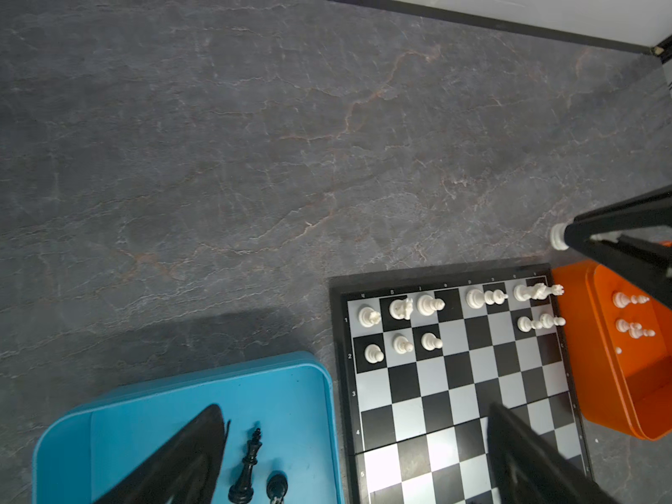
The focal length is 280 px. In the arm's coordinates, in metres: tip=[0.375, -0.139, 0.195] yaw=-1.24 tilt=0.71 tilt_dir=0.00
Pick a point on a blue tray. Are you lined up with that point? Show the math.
Blue tray: pixel (274, 392)
Where the gripper would land, going straight down: (308, 362)
Error right in the image ≈ -0.023 m
Error up in the image ≈ -0.030 m
Image right, in the arm's axes = (cos(yaw), sin(yaw)) = (cos(-1.24), sin(-1.24)) = (0.325, -0.946)
Image up, in the arm's axes = (-sin(yaw), cos(yaw)) = (0.946, 0.325)
Move = error right · image right + error up · image up = -0.023 · (0.325, -0.946) + (-0.030) · (0.946, 0.325) = (-0.036, 0.012) m
New position = tip + move = (0.375, -0.139) + (-0.036, 0.012) = (0.339, -0.127) m
Distance to move = √((-0.036)² + 0.012²) = 0.038 m
Lined up (within 0.02 m)? 0.038 ≥ 0.02, so no
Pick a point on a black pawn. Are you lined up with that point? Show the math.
Black pawn: pixel (277, 484)
Where the gripper would land, going straight down: (308, 362)
Error right in the image ≈ -0.017 m
Error up in the image ≈ -0.097 m
Image right, in the arm's axes = (cos(yaw), sin(yaw)) = (cos(-1.24), sin(-1.24)) = (0.325, -0.946)
Image up, in the arm's axes = (-sin(yaw), cos(yaw)) = (0.946, 0.325)
Move = error right · image right + error up · image up = -0.017 · (0.325, -0.946) + (-0.097) · (0.946, 0.325) = (-0.097, -0.015) m
New position = tip + move = (0.375, -0.139) + (-0.097, -0.015) = (0.278, -0.154) m
Distance to move = √((-0.097)² + (-0.015)²) = 0.098 m
Lined up (within 0.02 m)? 0.098 ≥ 0.02, so no
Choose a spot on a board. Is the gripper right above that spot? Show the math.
Board: pixel (417, 400)
Where the gripper would land, going straight down: (308, 362)
Error right in the image ≈ 0.112 m
Error up in the image ≈ -0.043 m
Image right, in the arm's axes = (cos(yaw), sin(yaw)) = (cos(-1.24), sin(-1.24)) = (0.325, -0.946)
Image up, in the arm's axes = (-sin(yaw), cos(yaw)) = (0.946, 0.325)
Move = error right · image right + error up · image up = 0.112 · (0.325, -0.946) + (-0.043) · (0.946, 0.325) = (-0.004, -0.120) m
New position = tip + move = (0.375, -0.139) + (-0.004, -0.120) = (0.371, -0.259) m
Distance to move = √((-0.004)² + (-0.120)²) = 0.120 m
Lined up (within 0.02 m)? 0.120 ≥ 0.02, so no
